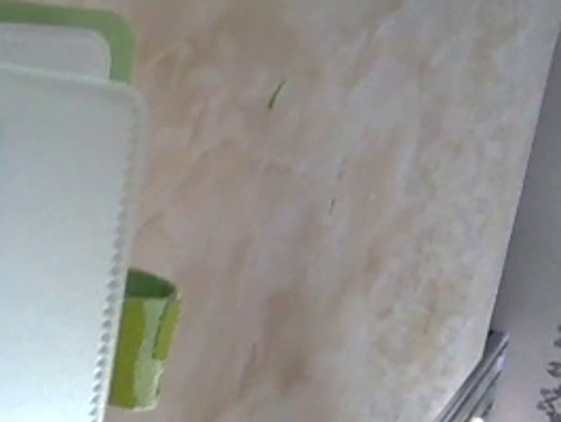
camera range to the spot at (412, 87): 35 centimeters
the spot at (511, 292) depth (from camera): 70 centimeters
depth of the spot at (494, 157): 51 centimeters
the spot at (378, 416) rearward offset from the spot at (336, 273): 11 centimeters
